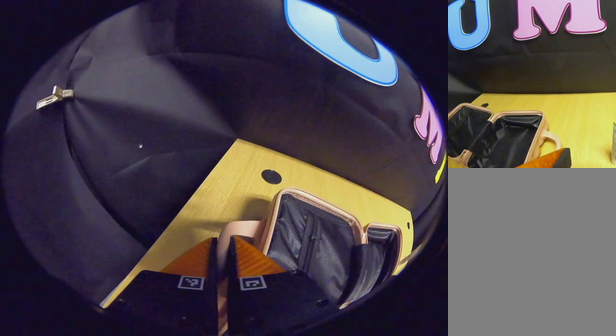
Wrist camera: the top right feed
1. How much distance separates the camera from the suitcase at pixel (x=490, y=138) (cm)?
Depth: 49.6 cm.
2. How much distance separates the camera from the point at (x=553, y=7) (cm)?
Depth: 46.0 cm.
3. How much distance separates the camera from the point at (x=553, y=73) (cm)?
Depth: 63.9 cm.
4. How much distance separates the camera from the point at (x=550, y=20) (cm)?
Depth: 49.0 cm.
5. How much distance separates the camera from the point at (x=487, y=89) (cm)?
Depth: 83.5 cm.
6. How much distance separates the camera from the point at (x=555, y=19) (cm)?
Depth: 48.2 cm.
